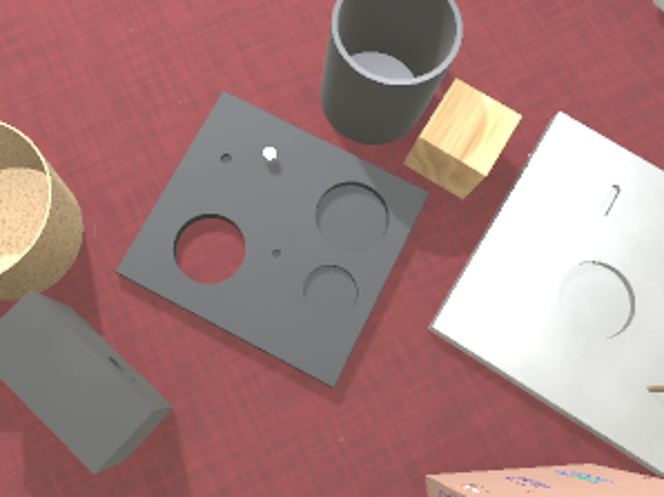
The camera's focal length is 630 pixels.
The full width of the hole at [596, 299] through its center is 5.4cm.
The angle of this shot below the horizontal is 76 deg.
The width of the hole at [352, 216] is 5.3cm.
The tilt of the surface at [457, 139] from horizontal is 0 deg.
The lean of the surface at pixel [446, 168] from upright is 1 deg.
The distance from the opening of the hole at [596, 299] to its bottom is 0.7cm.
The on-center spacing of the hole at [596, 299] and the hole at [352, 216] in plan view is 17.8cm.
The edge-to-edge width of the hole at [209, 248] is 5.1cm.
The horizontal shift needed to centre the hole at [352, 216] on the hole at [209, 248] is 10.4cm.
